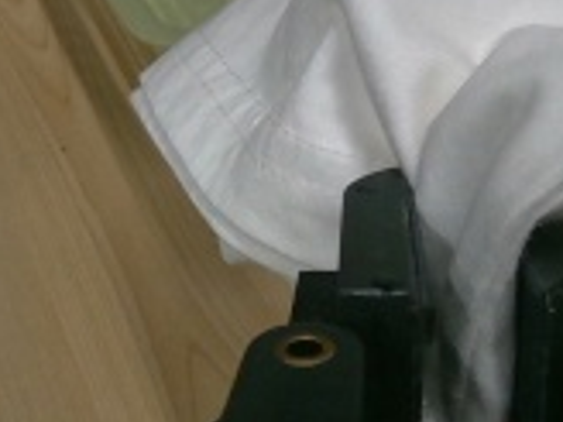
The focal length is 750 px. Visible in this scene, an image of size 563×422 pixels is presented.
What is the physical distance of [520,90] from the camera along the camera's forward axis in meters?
0.093

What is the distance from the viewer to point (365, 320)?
76mm

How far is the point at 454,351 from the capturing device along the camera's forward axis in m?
0.088

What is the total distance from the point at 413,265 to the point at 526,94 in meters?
0.029

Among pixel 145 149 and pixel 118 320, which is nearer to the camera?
pixel 118 320

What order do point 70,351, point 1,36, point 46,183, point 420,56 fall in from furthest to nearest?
1. point 1,36
2. point 46,183
3. point 70,351
4. point 420,56

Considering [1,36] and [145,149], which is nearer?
[145,149]

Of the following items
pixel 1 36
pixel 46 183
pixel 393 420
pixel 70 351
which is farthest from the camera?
pixel 1 36

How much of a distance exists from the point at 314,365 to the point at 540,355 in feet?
0.081

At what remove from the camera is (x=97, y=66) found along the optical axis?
0.369m

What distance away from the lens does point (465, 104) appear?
99mm

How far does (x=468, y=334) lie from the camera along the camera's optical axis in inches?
3.40

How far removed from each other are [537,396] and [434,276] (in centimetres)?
2.2

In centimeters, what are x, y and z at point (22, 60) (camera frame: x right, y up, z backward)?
(-12.4, 7.4, -37.8)

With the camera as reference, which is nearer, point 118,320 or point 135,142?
point 118,320

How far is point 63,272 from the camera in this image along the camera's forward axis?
0.312 metres

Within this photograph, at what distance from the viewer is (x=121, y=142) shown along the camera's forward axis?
0.343 m

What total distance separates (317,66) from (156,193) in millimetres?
212

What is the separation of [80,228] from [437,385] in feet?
0.828

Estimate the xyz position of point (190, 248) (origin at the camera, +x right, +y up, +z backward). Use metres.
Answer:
(-0.035, -0.015, -0.309)

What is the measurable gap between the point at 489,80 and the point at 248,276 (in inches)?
8.24

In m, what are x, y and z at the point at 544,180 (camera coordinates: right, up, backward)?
(0.031, 0.004, -0.085)

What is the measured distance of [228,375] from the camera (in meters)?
0.279
